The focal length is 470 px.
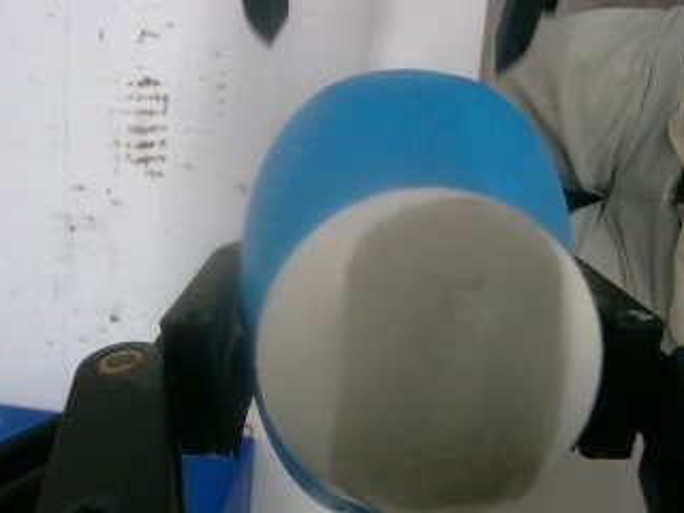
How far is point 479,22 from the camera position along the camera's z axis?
0.327 metres

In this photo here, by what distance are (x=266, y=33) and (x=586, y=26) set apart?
41.0 centimetres

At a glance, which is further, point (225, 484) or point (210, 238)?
point (210, 238)

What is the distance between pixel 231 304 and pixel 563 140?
0.466 m

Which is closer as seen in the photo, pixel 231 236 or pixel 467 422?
pixel 467 422

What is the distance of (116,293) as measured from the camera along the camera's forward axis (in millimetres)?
360

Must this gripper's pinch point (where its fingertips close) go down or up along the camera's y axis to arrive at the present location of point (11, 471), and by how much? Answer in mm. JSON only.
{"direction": "down", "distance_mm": 23}

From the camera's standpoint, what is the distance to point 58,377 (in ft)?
1.216

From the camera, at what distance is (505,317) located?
0.064m

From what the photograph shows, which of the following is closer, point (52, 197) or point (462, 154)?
point (462, 154)

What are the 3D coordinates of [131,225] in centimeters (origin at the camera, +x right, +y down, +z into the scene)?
(-16.0, -2.4, 35.4)

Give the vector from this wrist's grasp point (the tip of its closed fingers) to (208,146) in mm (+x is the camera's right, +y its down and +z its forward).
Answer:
(-109, -89, 231)

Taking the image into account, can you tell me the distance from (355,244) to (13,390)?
0.423m

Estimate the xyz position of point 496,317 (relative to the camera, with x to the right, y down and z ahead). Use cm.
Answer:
(2.1, 0.8, 6.4)

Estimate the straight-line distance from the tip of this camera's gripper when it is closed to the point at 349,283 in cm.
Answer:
5.0

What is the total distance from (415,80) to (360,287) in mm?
46

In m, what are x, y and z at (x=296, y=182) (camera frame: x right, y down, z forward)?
(-0.008, -0.013, 0.080)

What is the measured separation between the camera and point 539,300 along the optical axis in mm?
64

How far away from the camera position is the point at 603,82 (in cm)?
43.7

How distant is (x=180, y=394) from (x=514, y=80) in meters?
0.461

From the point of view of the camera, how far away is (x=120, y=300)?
1.184ft

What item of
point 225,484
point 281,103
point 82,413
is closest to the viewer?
point 82,413

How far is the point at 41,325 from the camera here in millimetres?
366

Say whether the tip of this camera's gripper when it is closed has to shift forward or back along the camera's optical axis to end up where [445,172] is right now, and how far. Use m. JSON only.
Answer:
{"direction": "back", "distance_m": 0.039}

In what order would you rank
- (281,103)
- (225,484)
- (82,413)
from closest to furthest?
(82,413) < (225,484) < (281,103)

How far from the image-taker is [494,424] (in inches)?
2.54

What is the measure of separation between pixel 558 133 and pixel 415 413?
0.469 metres
